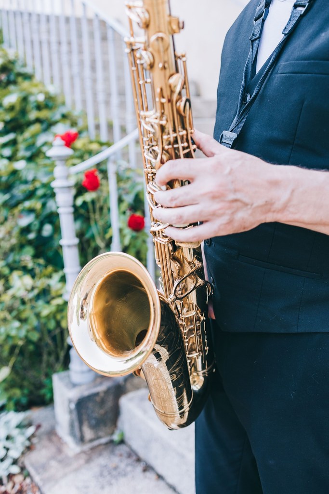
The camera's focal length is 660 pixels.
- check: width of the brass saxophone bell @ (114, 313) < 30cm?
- yes
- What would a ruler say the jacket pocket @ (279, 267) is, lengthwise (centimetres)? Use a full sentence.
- The real-world length of the jacket pocket @ (279, 267) comes to approximately 10.5cm.
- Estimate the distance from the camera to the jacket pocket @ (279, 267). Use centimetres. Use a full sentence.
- The camera depth at the jacket pocket @ (279, 267) is 80.4cm.
